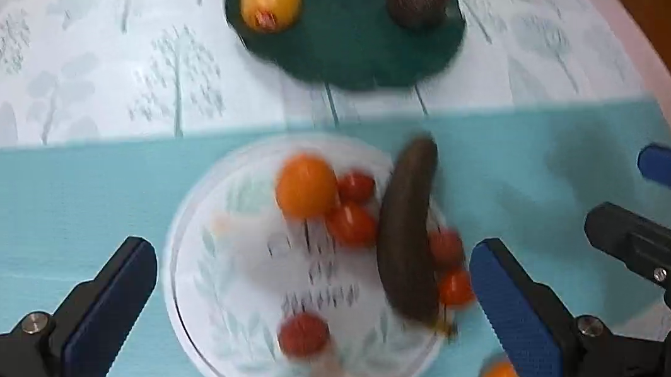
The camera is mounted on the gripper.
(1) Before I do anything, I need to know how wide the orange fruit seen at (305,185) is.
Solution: About 0.039 m across.
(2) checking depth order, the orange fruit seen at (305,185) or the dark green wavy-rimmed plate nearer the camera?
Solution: The orange fruit, I think.
